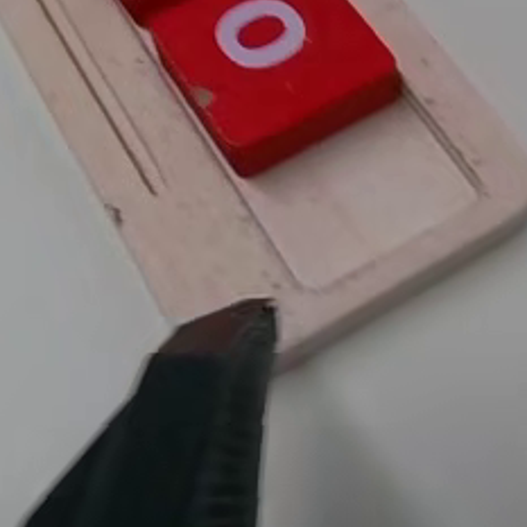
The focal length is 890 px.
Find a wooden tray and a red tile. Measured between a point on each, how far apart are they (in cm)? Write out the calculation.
Wooden tray: at (338, 231), depth ~ 13.1 cm
Red tile: at (272, 57), depth ~ 13.7 cm
Offset across the image ~ 2.9 cm
Depth offset = 13.7 - 13.1 = 0.6 cm
Straight-line distance = sqrt(offset across the image**2 + depth offset**2) = sqrt(2.9**2 + 0.6**2) = 3.0 cm
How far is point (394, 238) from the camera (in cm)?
13.0
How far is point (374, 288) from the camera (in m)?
0.126
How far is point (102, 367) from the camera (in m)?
0.127
